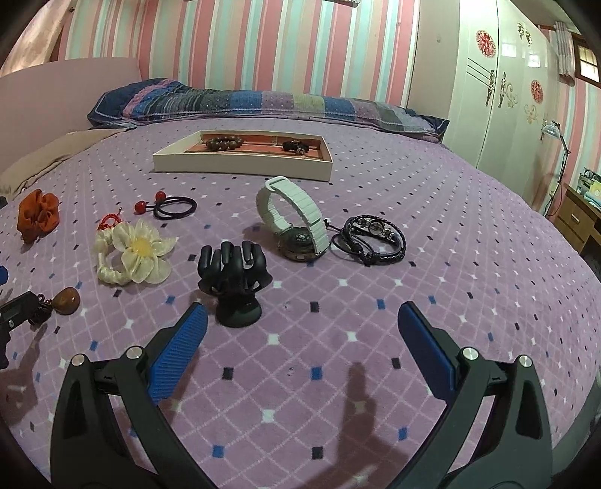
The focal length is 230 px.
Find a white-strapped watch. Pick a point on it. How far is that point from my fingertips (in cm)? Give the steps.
Where the fingertips would meet: pixel (301, 303), depth ≈ 12.9 cm
White-strapped watch: pixel (305, 243), depth ≈ 21.4 cm
Ahead = object depth - fingertip depth = 21.4 - 12.9 = 8.5 cm
Right of the fingertips ≈ 0.4 cm
Down from the fingertips ≈ -3.3 cm
Straight-line distance = sqrt(ahead^2 + right^2 + down^2) = sqrt(8.5^2 + 0.4^2 + (-3.3)^2) = 9.1 cm
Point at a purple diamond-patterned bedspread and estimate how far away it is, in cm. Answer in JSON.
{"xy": [318, 394], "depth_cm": 11.3}
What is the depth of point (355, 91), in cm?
155.1
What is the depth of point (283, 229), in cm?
23.1
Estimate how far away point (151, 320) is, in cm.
13.4
